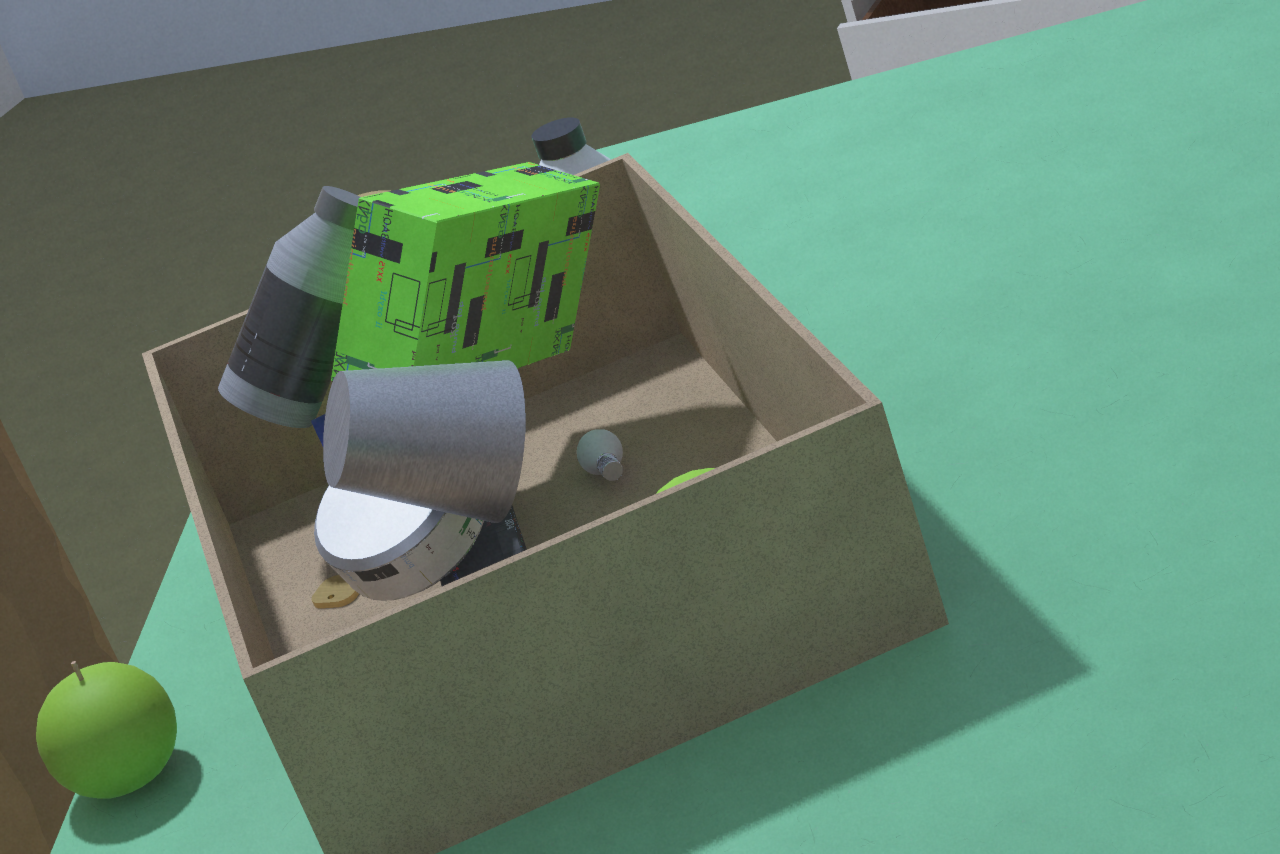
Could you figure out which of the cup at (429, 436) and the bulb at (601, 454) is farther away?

bulb

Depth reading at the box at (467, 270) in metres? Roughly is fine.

1.3

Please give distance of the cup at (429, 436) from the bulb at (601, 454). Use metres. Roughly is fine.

0.2

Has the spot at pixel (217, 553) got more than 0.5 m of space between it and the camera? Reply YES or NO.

YES

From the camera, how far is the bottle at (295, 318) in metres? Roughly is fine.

1.3

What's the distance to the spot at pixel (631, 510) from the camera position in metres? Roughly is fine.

1.1

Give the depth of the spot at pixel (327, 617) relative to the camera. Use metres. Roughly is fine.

1.3

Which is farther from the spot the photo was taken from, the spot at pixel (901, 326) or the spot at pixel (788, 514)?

spot at pixel (901, 326)

